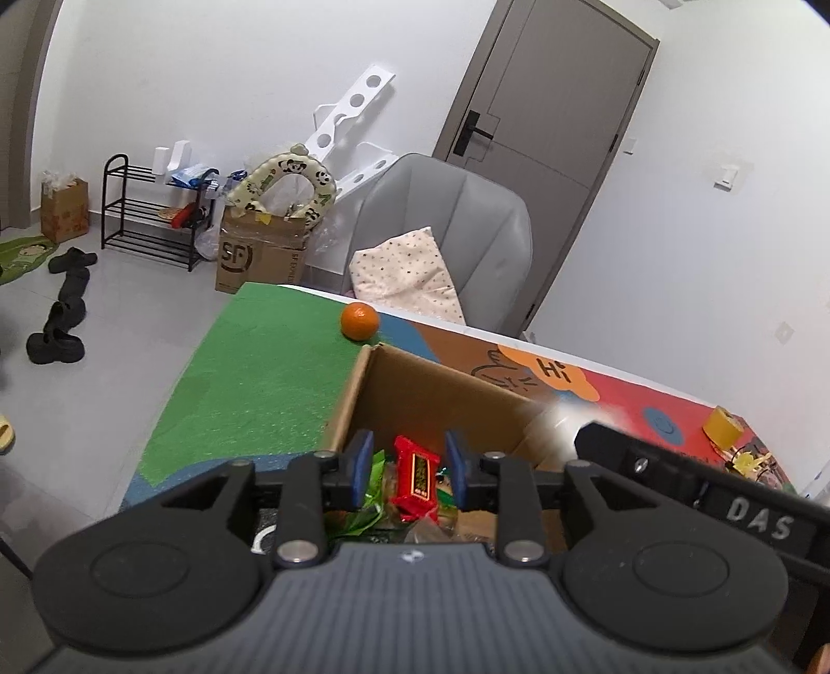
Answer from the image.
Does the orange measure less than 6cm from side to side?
Yes.

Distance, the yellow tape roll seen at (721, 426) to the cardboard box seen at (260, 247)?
164.8cm.

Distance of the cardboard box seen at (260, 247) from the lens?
150.7cm.

